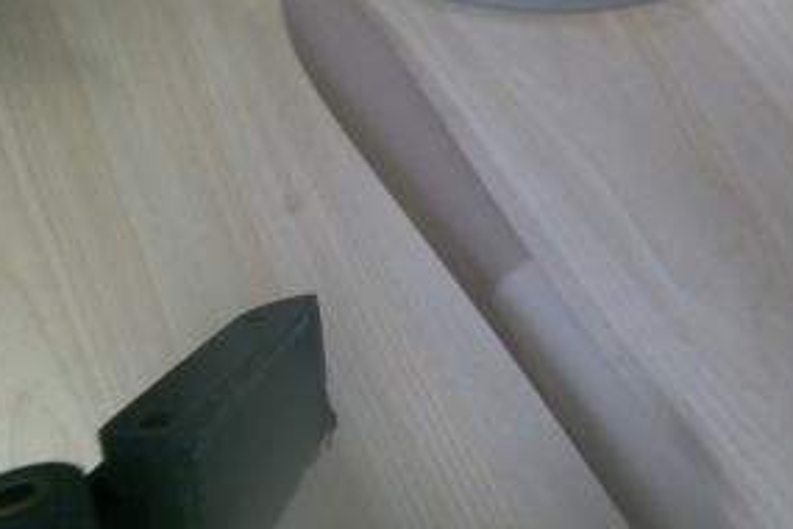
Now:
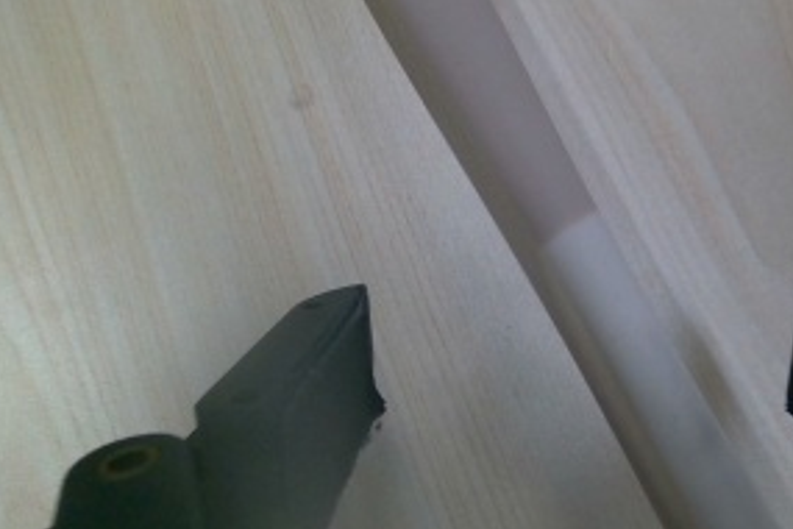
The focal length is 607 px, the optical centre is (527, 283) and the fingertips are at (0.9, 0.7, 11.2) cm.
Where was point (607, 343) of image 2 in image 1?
[557, 366]
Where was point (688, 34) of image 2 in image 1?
[599, 118]
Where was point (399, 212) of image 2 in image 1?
[378, 284]
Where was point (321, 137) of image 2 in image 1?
[311, 232]
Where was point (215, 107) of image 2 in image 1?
[224, 218]
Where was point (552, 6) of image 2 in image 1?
[487, 110]
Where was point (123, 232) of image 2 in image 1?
[153, 325]
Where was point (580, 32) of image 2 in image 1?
[511, 126]
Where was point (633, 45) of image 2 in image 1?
[555, 132]
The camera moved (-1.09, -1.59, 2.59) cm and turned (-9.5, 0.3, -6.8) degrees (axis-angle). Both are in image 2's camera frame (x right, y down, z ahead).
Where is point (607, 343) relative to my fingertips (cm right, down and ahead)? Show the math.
Match in image 1: (557, 366)
Lens distortion: small
With the camera's turn undone = (557, 366) rotated by (9.5, -0.3, 6.8) degrees = (550, 268)
Parallax in y = 268 - 343 = -75 px
Pixels from centre = 268 - 283 = -15 px
Depth = (focal length * move down - pixels from centre * move ahead) / parallax = (607 * (-1.59) - (-15) * 2.59) / (-75) = (-965.13 - (-38.85)) / (-75) = -926.28 / (-75) = 12.4 cm
Right of the camera = (x - centre x) * depth / focal length = (607 - 527) * 12.4 / 607 = 1.6 cm
Down from the camera = (y - centre y) * depth / focal length = (343 - 283) * 12.4 / 607 = 1.2 cm
From the fingertips = (right, down, depth) - fingertips = (1.6, 1.2, 12.4) - (0.9, 0.7, 11.2) = (0.7, 0.5, 1.2) cm
Is that point where the fingertips would close? maybe
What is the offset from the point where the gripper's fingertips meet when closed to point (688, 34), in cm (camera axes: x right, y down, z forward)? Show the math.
Match in image 1: (599, 118)
Lens distortion: small
With the camera's turn undone = (599, 118) rotated by (9.5, -0.3, 6.8) degrees = (626, 15)
Parallax in x = 626 - 688 = -62 px
Pixels from centre = 626 - 527 = 99 px
Depth = (focal length * move right - pixels from centre * move ahead) / parallax = (607 * (-1.09) - 99 * 2.59) / (-62) = (-661.63 - 256.41) / (-62) = -918.04 / (-62) = 14.8 cm
Right of the camera = (x - centre x) * depth / focal length = (688 - 527) * 14.8 / 607 = 3.9 cm
Down from the camera = (y - centre y) * depth / focal length = (34 - 283) * 14.8 / 607 = -6.1 cm
From the fingertips = (right, down, depth) - fingertips = (3.9, -6.1, 14.8) - (0.9, 0.7, 11.2) = (3.0, -6.8, 3.6) cm
Is that point where the fingertips would close? no
